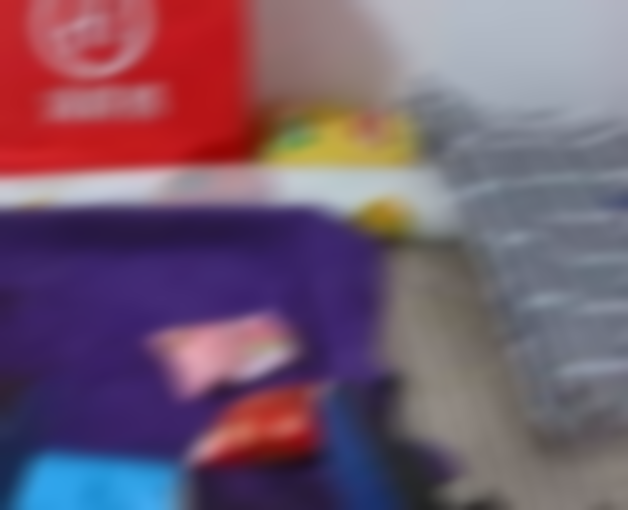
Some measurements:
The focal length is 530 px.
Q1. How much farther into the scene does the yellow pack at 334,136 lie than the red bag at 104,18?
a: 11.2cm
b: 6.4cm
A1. a

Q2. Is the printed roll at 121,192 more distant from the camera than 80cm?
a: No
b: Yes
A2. a

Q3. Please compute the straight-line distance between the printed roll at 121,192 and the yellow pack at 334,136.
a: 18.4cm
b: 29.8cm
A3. a

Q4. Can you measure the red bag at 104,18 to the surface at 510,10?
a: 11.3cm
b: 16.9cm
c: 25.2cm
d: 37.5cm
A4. d

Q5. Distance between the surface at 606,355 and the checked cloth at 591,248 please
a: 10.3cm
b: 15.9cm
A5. a

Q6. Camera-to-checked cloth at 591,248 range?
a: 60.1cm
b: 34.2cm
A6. b

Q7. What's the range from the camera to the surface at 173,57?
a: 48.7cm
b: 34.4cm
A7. b

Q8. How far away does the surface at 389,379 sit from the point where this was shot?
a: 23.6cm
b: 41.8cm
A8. a

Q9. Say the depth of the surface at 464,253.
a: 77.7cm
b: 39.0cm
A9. b

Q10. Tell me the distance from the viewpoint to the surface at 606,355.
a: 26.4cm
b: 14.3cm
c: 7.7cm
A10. a

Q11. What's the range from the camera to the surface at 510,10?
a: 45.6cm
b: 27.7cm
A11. a

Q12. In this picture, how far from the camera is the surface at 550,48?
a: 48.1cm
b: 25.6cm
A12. a

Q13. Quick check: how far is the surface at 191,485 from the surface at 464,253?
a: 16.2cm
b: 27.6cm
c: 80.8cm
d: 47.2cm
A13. b

